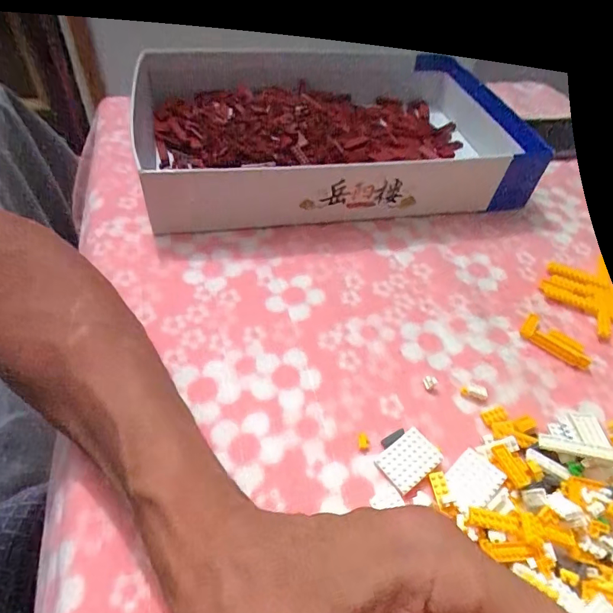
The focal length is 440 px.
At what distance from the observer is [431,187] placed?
39.3cm

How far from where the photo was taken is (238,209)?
362 mm

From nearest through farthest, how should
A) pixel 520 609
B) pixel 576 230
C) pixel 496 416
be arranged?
pixel 520 609
pixel 496 416
pixel 576 230

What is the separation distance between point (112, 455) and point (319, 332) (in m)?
0.16

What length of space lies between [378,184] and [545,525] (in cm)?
26.9

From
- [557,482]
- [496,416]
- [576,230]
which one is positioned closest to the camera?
[557,482]

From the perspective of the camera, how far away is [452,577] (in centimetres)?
12.5

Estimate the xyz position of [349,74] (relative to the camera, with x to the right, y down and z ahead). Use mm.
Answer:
(65, -344, 659)

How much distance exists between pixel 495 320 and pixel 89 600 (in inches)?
11.80

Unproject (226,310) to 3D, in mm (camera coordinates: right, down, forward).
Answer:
(-56, 3, 315)

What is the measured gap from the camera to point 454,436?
10.56 inches

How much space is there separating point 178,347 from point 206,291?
0.05 meters

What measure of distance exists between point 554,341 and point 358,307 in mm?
143

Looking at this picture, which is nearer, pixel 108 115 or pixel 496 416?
pixel 496 416

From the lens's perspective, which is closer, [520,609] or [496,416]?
[520,609]

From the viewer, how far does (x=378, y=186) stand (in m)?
0.38

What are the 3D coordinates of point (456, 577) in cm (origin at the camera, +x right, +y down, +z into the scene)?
(4.2, 7.6, 12.5)

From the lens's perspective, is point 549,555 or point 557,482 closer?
point 549,555

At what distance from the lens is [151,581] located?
0.663 feet

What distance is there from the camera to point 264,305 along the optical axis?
1.052 ft

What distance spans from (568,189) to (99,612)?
52.1 cm

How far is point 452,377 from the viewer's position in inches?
11.64

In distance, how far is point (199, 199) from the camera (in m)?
0.34
